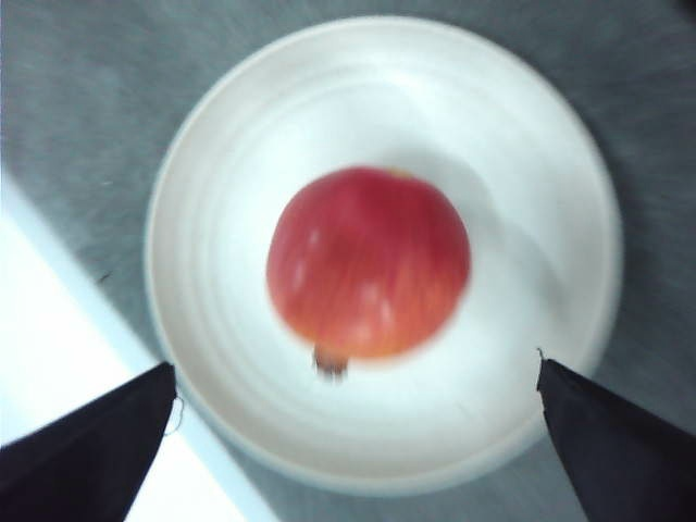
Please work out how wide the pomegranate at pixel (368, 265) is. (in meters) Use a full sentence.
The width across the pomegranate at pixel (368, 265) works out to 0.078 m.
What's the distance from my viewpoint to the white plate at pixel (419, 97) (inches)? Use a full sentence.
Along the camera's viewing axis, the white plate at pixel (419, 97) is 8.6 in out.
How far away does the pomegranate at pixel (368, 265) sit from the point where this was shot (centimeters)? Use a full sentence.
Seen from the camera, the pomegranate at pixel (368, 265) lies at a depth of 16.3 cm.
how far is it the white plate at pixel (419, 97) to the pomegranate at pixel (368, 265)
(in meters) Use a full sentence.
A straight line from the white plate at pixel (419, 97) to the pomegranate at pixel (368, 265) would be 0.095 m long.
